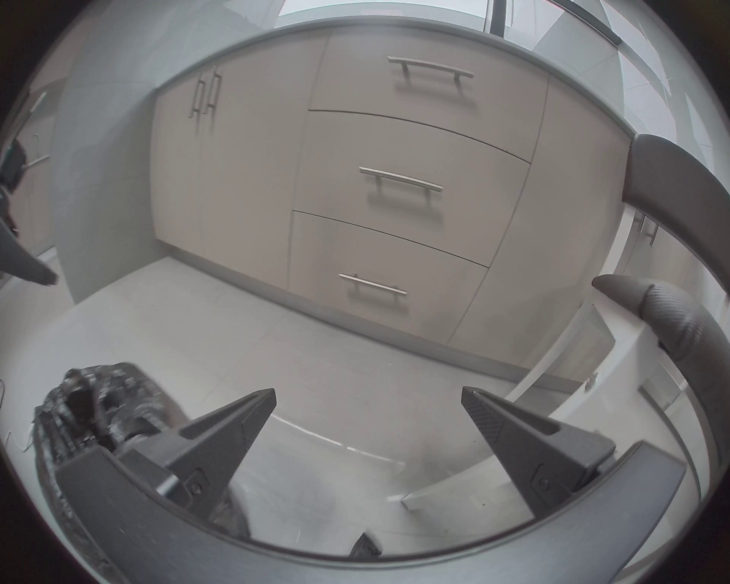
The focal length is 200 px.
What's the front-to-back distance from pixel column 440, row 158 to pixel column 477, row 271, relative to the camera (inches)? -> That's about 3.1in.
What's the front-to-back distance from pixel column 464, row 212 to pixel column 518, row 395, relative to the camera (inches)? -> That's about 2.7in.
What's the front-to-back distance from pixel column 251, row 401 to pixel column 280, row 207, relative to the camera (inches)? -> That's about 13.9in.
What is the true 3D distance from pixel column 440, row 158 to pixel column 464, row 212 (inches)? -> Roughly 4.3in in a straight line.
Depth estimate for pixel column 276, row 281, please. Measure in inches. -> Roughly 20.8in from the viewpoint.
